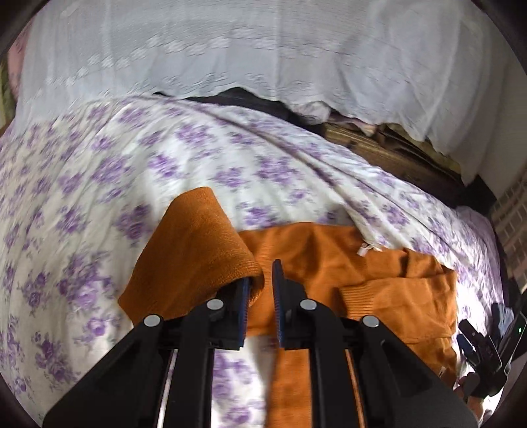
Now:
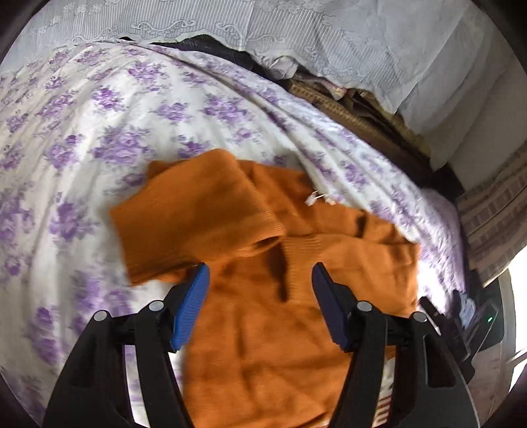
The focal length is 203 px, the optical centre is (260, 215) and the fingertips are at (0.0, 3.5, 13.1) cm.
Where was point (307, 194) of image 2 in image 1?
[358, 246]
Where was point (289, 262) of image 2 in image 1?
[349, 309]
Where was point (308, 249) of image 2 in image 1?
[362, 295]
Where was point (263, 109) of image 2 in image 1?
[309, 165]
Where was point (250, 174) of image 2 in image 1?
[309, 235]
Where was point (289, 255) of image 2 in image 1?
[348, 304]
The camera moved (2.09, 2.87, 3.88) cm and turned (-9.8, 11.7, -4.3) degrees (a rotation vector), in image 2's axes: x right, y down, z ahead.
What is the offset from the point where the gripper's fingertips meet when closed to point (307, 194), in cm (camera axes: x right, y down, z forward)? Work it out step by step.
In image 1: (358, 246)
Lens distortion: too large to triangulate
Depth ≈ 22.2 cm
Right of the camera ≈ 5.3 cm
Down from the camera ≈ -2.4 cm
From the fingertips = (right, down, depth) - fingertips = (5.3, -2.4, 22.2) - (0.0, 3.5, 13.1) = (5.3, -5.9, 9.1) cm
Is that point where the fingertips would close? no
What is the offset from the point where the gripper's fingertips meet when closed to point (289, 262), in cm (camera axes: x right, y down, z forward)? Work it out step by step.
In image 1: (349, 309)
Lens distortion: too large to triangulate
Depth ≈ 16.8 cm
Right of the camera = (x - centre x) * depth / focal length = (289 - 260) * 16.8 / 203 = 2.4 cm
Down from the camera = (y - centre y) * depth / focal length = (262 - 215) * 16.8 / 203 = 3.9 cm
From the fingertips = (right, down, depth) - fingertips = (2.4, 3.9, 16.8) - (0.0, 3.5, 13.1) = (2.4, 0.4, 3.7) cm
Is that point where the fingertips would close? no
